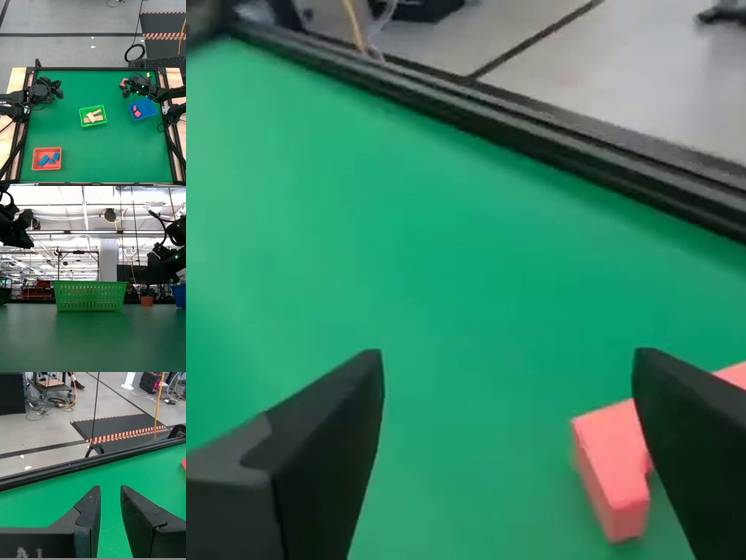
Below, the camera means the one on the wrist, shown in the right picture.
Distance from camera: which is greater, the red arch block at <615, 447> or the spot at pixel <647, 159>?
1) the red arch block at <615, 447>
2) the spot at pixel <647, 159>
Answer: 2)
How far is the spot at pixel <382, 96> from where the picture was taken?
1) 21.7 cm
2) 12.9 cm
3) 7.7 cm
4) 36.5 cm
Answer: 4)
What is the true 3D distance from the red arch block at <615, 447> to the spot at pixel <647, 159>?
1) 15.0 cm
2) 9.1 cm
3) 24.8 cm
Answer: 1)
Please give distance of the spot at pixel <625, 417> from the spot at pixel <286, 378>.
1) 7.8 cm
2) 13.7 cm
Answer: 2)
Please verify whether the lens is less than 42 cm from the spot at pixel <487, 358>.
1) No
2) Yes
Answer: 2)
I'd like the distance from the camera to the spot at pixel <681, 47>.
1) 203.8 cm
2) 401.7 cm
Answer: 1)
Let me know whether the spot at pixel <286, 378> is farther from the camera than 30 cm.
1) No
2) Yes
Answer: 1)
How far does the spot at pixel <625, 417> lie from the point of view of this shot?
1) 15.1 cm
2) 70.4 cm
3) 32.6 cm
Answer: 1)
